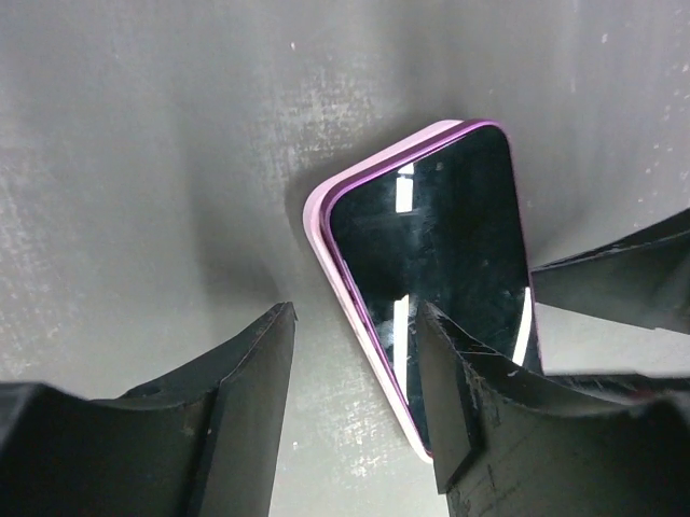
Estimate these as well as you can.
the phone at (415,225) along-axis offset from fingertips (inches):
0.8
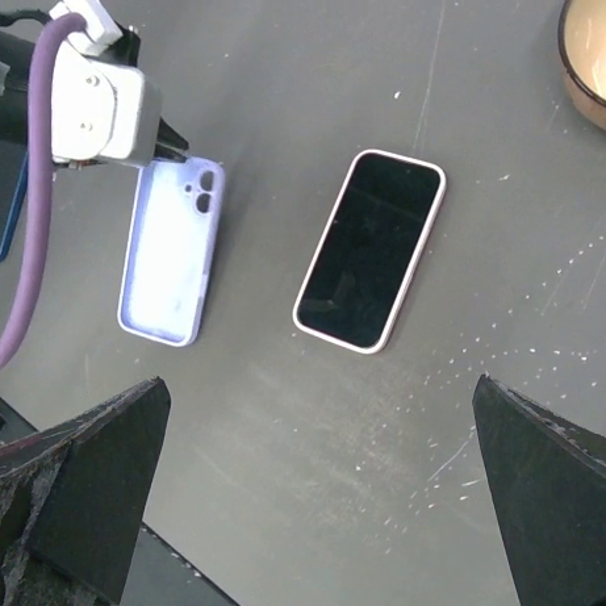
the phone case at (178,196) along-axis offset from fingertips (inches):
10.5
